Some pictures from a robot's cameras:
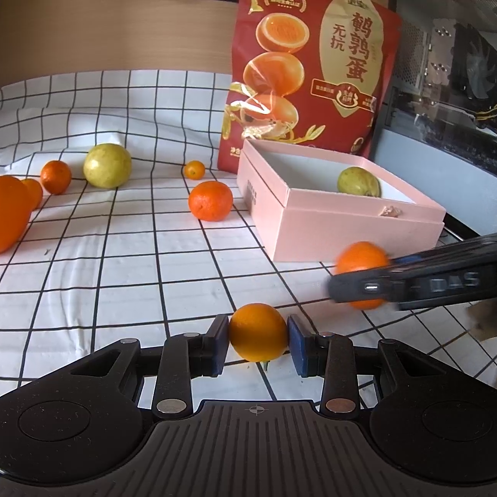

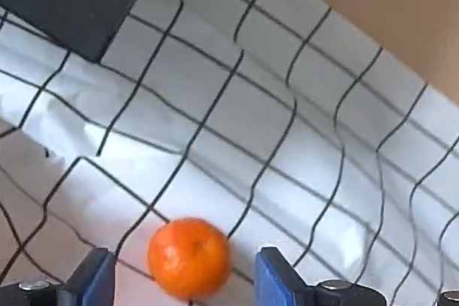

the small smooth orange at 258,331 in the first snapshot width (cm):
2.9
